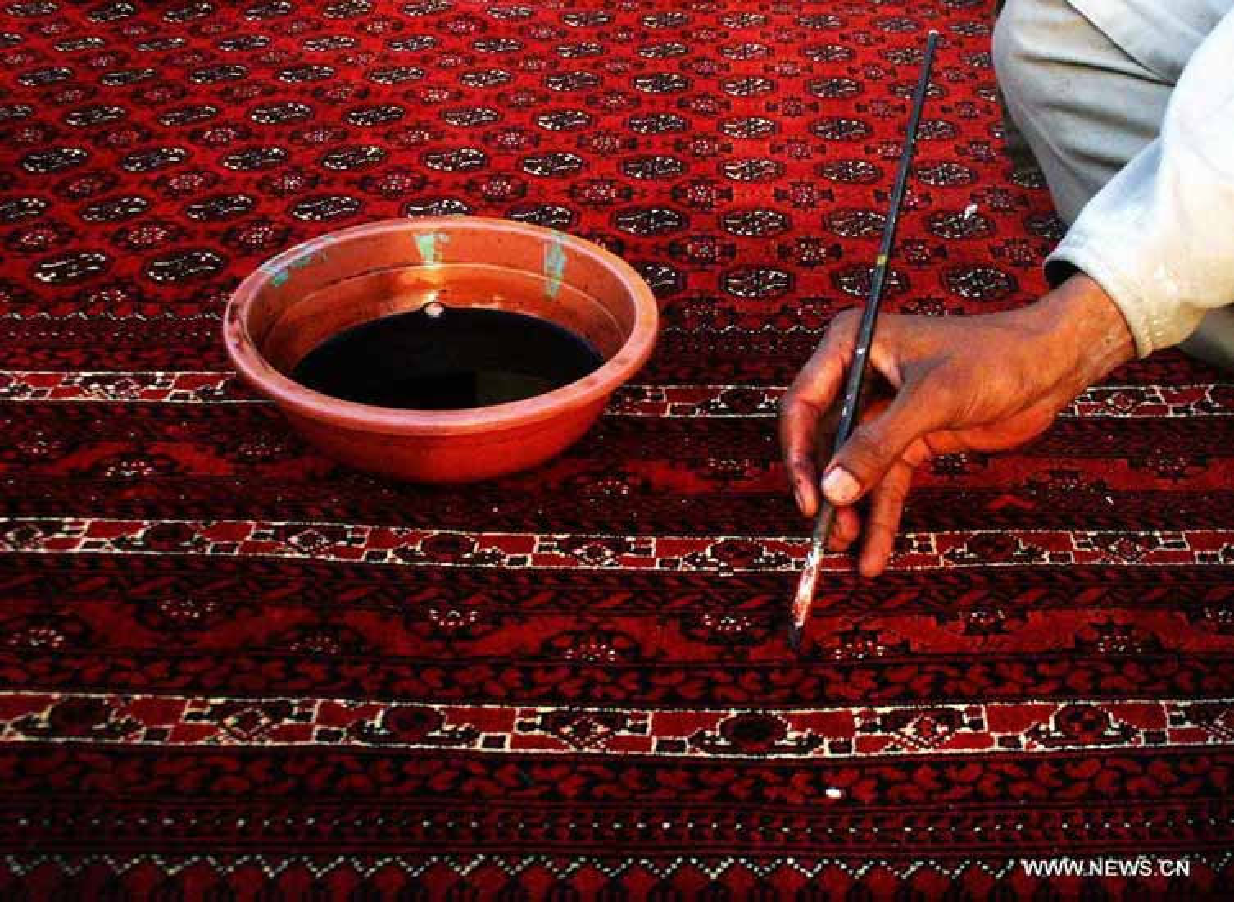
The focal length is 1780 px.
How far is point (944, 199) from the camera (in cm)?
124.6
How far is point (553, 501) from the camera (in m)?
0.927
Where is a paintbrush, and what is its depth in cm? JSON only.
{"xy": [862, 355], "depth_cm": 80.4}
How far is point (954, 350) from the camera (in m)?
0.808
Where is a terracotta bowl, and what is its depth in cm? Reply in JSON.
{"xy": [446, 279], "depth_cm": 101.7}
